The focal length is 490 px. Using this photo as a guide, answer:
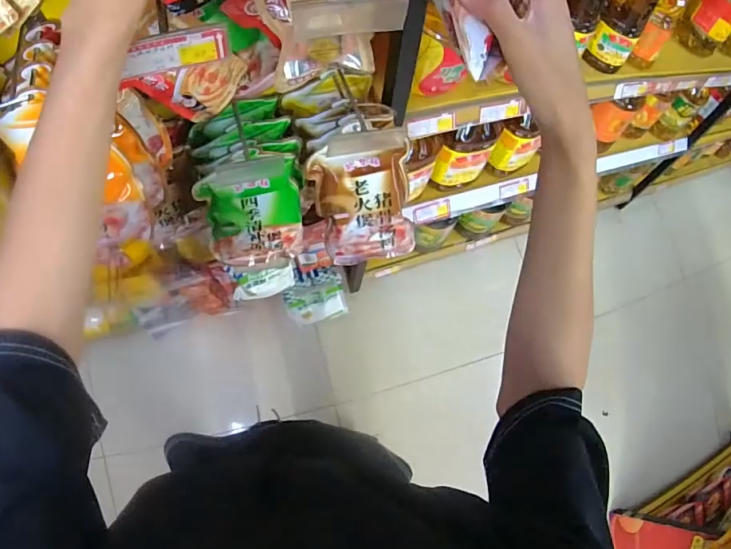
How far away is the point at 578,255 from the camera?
0.35 metres

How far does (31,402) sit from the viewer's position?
23.2 centimetres

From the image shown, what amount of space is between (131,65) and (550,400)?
0.44 metres

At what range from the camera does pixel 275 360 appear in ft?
4.97

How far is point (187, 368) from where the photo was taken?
1.50m

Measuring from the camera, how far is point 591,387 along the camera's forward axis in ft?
6.69

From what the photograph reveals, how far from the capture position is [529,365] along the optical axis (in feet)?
1.33

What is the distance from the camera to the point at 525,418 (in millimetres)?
388

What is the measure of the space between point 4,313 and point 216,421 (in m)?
1.31

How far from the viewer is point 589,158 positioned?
1.024 feet

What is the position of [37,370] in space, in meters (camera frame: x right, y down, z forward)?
(-0.199, 0.059, 0.249)

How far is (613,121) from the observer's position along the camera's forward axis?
111.9 centimetres

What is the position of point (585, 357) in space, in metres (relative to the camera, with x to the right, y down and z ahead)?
(0.196, 0.066, 0.391)

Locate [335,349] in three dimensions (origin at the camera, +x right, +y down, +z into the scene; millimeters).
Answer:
(-90, 231, 1518)
